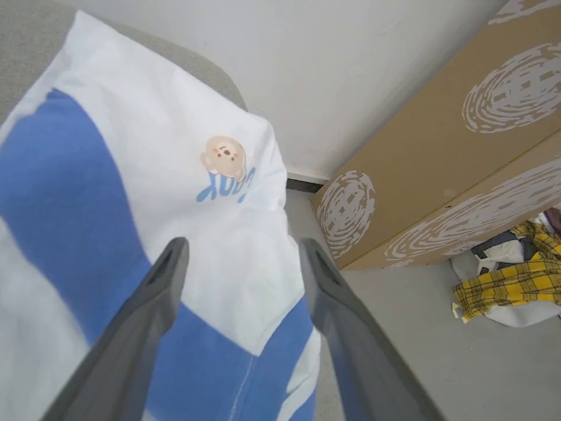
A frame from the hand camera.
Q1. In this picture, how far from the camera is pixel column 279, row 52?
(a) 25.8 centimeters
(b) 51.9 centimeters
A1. (b) 51.9 centimeters

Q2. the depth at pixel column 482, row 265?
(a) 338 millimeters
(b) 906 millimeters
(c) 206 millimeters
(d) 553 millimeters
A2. (b) 906 millimeters

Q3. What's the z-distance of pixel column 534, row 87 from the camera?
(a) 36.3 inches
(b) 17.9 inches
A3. (b) 17.9 inches

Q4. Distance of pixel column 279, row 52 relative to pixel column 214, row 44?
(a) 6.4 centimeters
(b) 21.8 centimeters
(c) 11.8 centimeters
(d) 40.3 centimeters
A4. (c) 11.8 centimeters

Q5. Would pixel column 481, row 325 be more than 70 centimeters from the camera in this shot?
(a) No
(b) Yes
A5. (b) Yes

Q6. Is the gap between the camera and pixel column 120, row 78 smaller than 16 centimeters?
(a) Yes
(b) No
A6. (b) No

